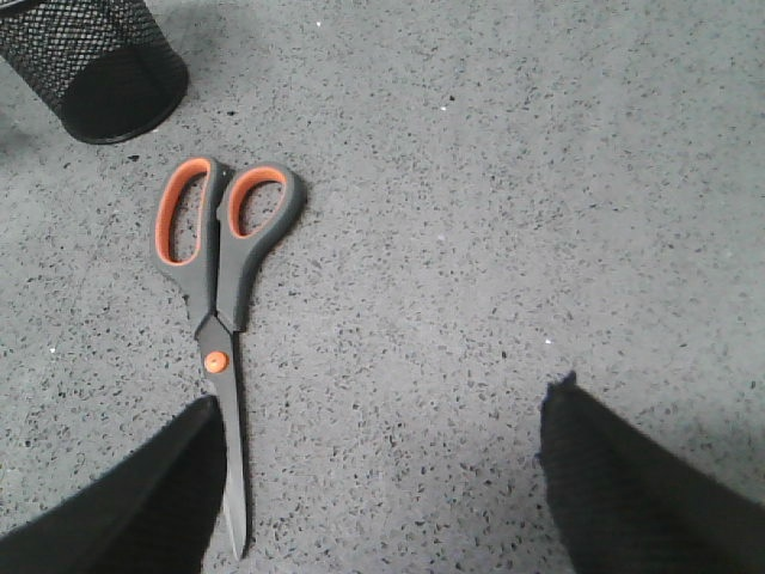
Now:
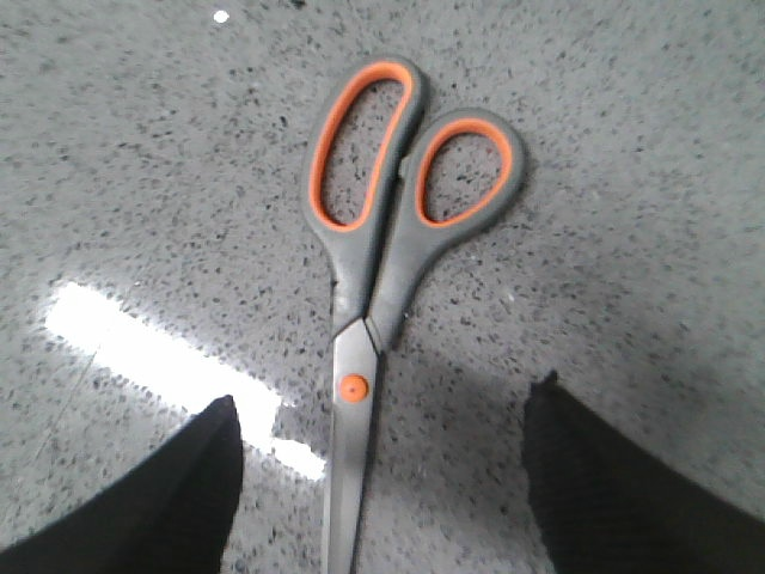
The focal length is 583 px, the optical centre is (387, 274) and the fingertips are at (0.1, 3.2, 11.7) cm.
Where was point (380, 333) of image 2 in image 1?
[228, 318]
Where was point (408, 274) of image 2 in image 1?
[236, 272]
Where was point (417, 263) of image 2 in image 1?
[241, 263]
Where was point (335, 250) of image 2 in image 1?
[181, 277]
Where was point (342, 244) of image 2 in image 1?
[186, 272]
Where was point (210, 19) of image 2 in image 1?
[79, 187]
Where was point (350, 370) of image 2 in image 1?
[212, 351]
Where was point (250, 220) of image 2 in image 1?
[125, 290]
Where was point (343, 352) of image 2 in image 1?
[203, 342]
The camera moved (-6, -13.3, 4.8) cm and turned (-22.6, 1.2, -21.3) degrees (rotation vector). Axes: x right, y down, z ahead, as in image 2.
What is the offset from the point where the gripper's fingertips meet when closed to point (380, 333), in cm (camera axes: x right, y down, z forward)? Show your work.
Match in image 1: (228, 318)
Lens distortion: small
With the camera's turn undone = (228, 318) rotated by (22.6, -1.2, 21.3) degrees = (243, 16)
Parallax in y = 16 - 333 = -317 px
Pixels from centre = 16 - 274 = -258 px
Depth = (focal length · move down - pixels from centre · move ahead) / parallax = (583 · (-13.3) - (-258) · 4.8) / (-317) = (-7753.9 - (-1238.4)) / (-317) = -6515.5 / (-317) = 20.6 cm
Right of the camera = (x - centre x) · depth / focal length = (380 - 387) · 20.6 / 583 = -0.2 cm
Down from the camera = (y - centre y) · depth / focal length = (333 - 274) · 20.6 / 583 = 2.1 cm
From the fingertips = (right, down, depth) - fingertips = (-0.2, 2.1, 20.6) - (0.1, 3.2, 11.7) = (-0.3, -1.1, 8.9) cm
Between the fingers? no
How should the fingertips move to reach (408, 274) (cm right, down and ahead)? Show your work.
Match in image 1: (236, 272)
Lens distortion: small
With the camera's turn undone = (236, 272) rotated by (22.6, -1.2, 21.3) degrees = (265, -33)
Parallax in y = -33 - 274 = -307 px
Pixels from centre = -33 - 274 = -307 px
Depth = (focal length · move down - pixels from centre · move ahead) / parallax = (583 · (-13.3) - (-307) · 4.8) / (-307) = (-7753.9 - (-1473.6)) / (-307) = -6280.3 / (-307) = 20.5 cm
Right of the camera = (x - centre x) · depth / focal length = (408 - 387) · 20.5 / 583 = 0.7 cm
Down from the camera = (y - centre y) · depth / focal length = (274 - 274) · 20.5 / 583 = 0.0 cm
From the fingertips = (right, down, depth) - fingertips = (0.7, 0.0, 20.5) - (0.1, 3.2, 11.7) = (0.6, -3.2, 8.8) cm
Between the fingers? no
